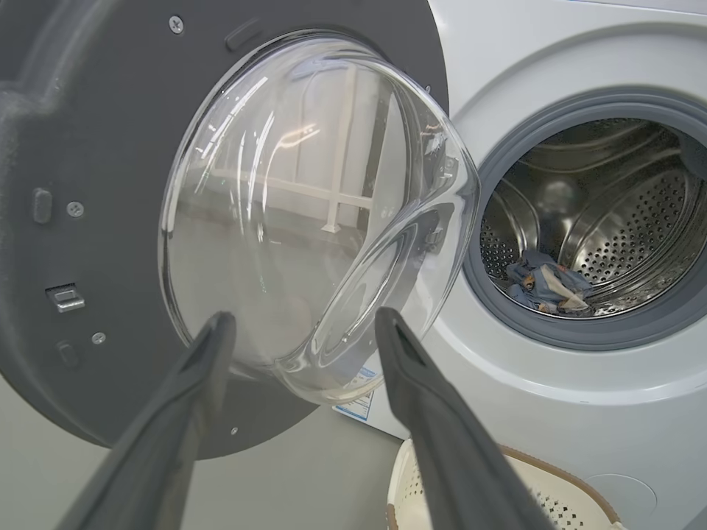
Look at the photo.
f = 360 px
**Is pixel (525,65) nearer than 80 cm to the camera or not? Return a boolean.**
True

**Which is nearer to the camera, would you say: pixel (621,500) or pixel (266,263)?**
The closer one is pixel (266,263).

**How far are pixel (453,439) and pixel (629,323) from each other? I need it in cm.**
Approximately 58.4 cm.

**Which is closer: pixel (560,353), pixel (453,439)?**
I'd say pixel (453,439).

